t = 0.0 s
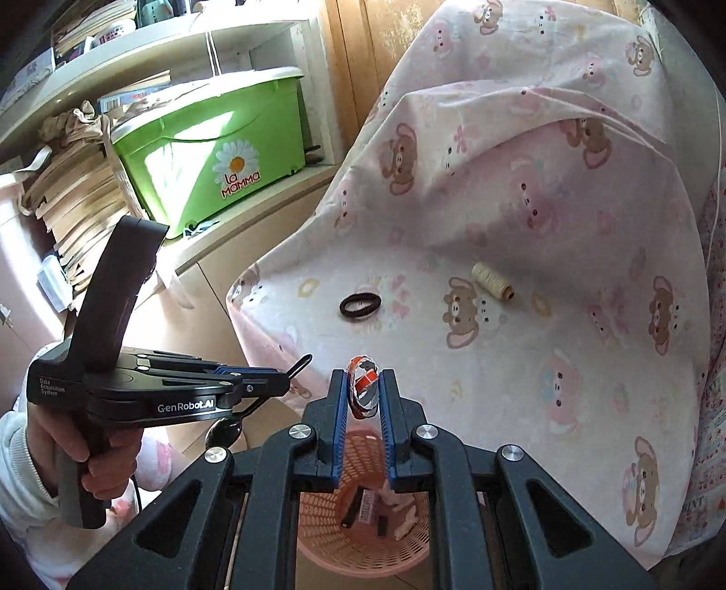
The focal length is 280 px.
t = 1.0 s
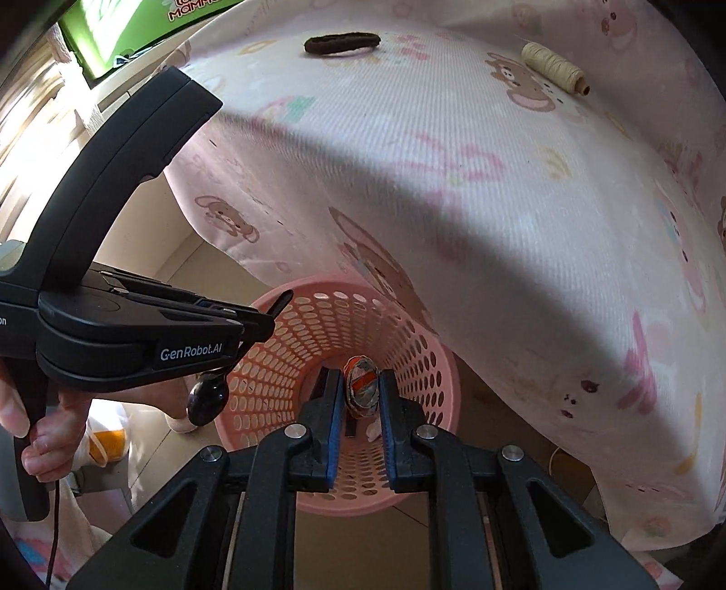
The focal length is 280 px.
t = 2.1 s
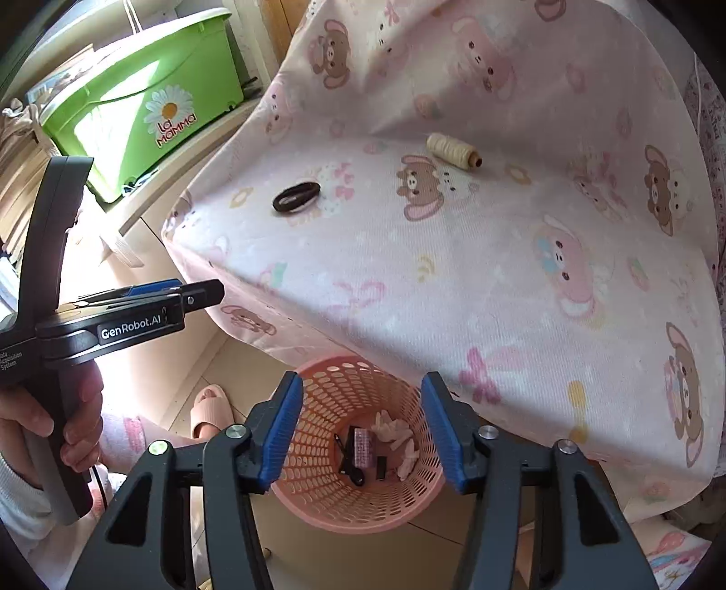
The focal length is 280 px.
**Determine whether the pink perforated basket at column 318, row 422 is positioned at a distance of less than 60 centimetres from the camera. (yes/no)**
Yes

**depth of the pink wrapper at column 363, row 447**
44.5 centimetres

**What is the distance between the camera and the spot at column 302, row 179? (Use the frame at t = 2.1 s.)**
24.4 centimetres

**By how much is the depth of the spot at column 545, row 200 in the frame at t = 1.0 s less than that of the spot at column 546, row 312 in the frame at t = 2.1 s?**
6.6 centimetres

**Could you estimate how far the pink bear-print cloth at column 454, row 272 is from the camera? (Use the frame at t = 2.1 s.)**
15.4 centimetres

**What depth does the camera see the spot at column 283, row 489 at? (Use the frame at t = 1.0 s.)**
5.3 centimetres

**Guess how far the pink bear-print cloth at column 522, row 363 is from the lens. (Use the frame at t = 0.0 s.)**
21.2 centimetres

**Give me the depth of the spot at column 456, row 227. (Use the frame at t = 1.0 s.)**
6.1 centimetres

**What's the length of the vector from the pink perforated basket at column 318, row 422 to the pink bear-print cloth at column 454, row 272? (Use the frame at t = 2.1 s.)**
39.1 centimetres

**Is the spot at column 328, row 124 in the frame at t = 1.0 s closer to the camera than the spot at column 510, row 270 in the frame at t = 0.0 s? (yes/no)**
Yes

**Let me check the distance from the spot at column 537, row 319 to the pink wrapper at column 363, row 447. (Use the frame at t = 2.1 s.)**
40.9 centimetres

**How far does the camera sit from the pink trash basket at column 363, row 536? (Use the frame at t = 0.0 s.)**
42.1 centimetres

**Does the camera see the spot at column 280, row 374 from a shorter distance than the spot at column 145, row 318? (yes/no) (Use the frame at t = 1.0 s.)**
No

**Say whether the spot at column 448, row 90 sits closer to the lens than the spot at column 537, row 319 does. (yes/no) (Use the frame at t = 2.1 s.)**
No

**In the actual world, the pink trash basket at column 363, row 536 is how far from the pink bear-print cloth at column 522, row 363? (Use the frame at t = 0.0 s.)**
48.4 centimetres

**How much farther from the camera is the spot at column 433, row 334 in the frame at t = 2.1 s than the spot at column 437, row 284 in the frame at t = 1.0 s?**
5.2 centimetres

